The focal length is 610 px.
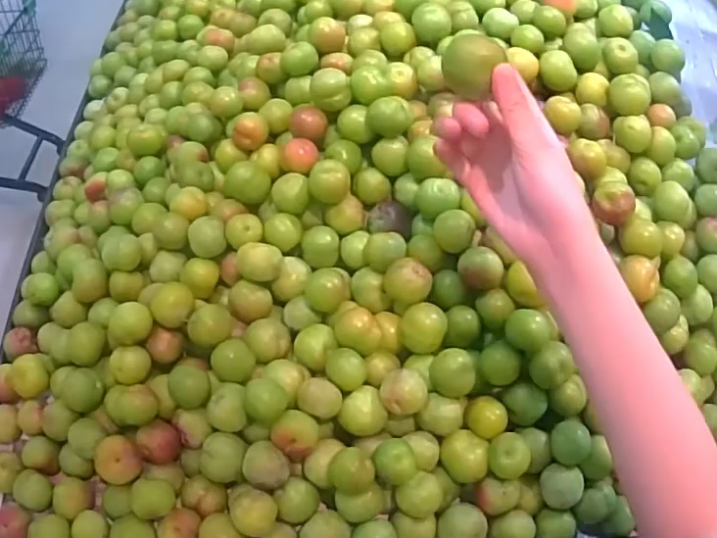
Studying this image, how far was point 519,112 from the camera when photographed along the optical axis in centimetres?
33.1

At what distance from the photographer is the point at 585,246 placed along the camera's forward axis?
338mm

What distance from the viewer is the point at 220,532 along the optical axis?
17.69 inches

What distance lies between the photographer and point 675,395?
33.0 centimetres

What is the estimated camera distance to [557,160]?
0.341 metres
